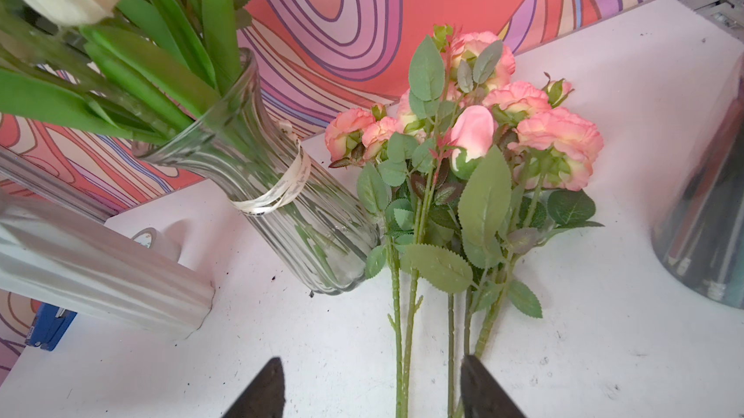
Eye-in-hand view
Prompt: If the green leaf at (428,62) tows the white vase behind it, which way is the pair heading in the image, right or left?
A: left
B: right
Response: B

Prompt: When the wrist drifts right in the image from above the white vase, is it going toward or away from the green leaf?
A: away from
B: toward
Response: B

